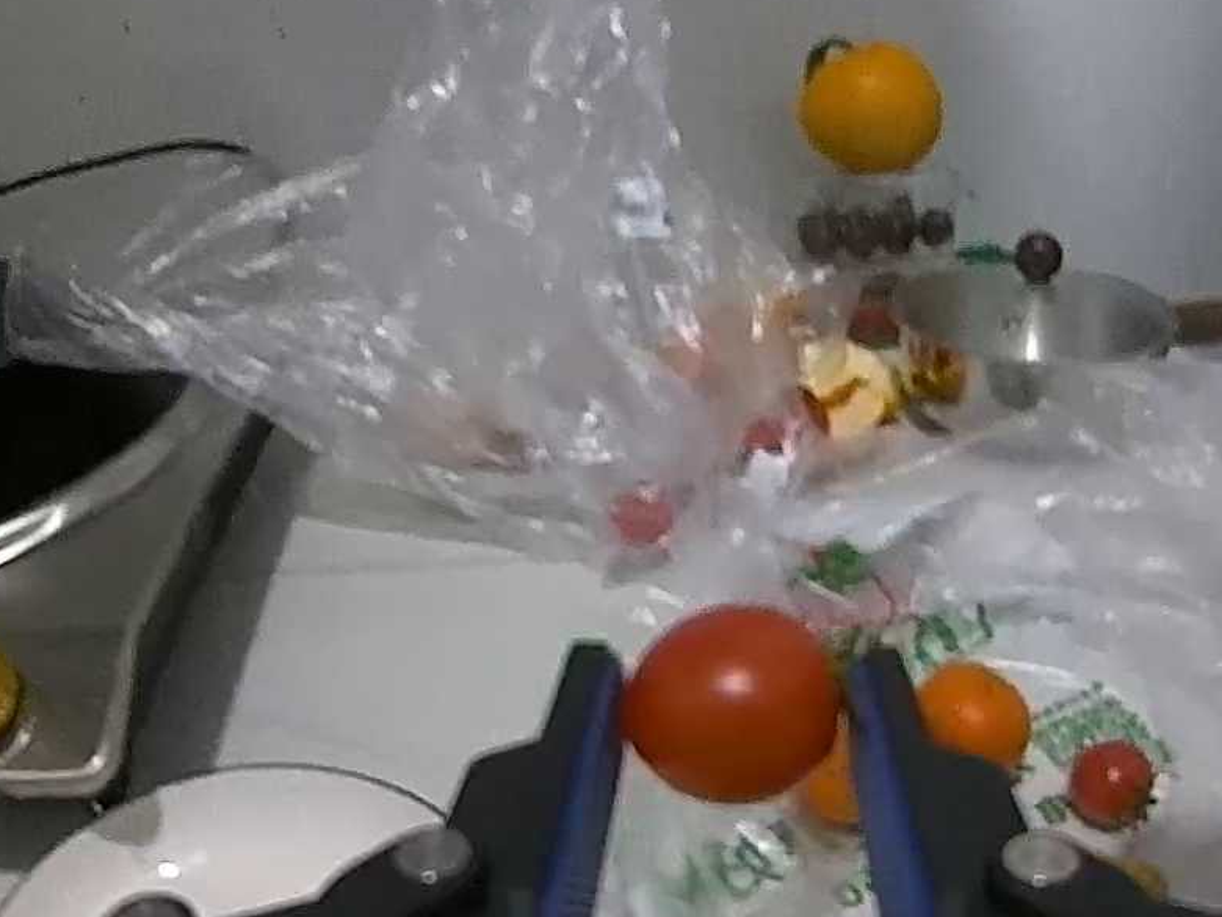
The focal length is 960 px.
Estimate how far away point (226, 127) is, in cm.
59.3
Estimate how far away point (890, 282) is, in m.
0.63
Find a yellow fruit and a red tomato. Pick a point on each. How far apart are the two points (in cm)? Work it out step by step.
Yellow fruit: at (868, 107), depth ~ 59.5 cm
Red tomato: at (729, 709), depth ~ 11.0 cm
Difference across the image ~ 26.3 cm
Depth difference = 59.5 - 11.0 = 48.5 cm
Distance = sqrt(difference across the image**2 + depth difference**2) = sqrt(26.3**2 + 48.5**2) = 55.2 cm
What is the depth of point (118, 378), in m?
0.41
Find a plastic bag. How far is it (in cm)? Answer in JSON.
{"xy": [511, 312], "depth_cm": 40.4}
